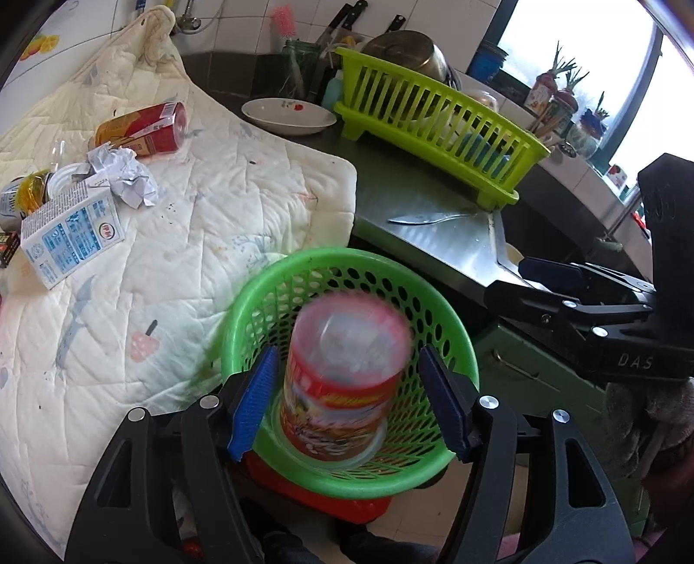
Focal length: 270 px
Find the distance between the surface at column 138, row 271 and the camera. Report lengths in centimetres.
Approximately 18.0 cm

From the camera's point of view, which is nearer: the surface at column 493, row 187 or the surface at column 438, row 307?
The surface at column 438, row 307

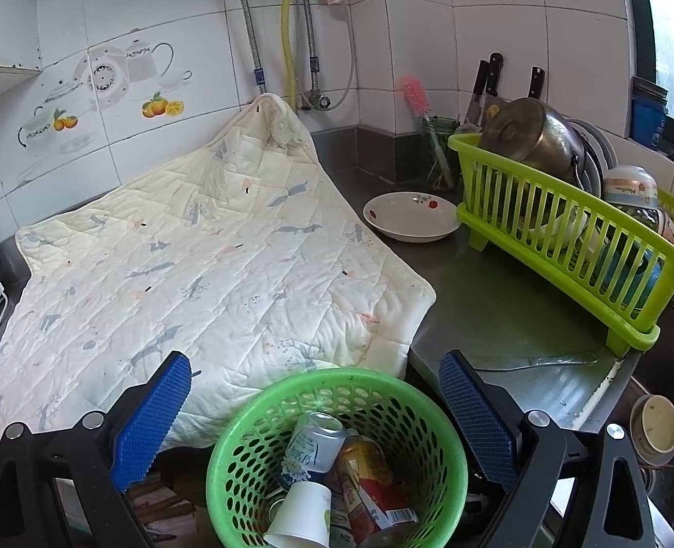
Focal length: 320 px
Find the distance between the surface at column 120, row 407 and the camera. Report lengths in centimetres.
Approximately 7.2 cm

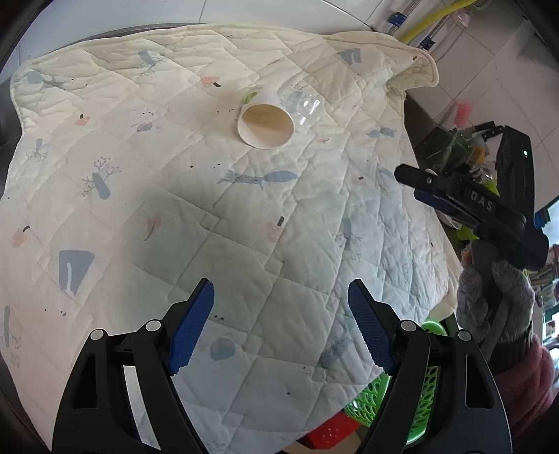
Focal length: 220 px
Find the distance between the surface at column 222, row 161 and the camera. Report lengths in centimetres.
Approximately 24.0 cm

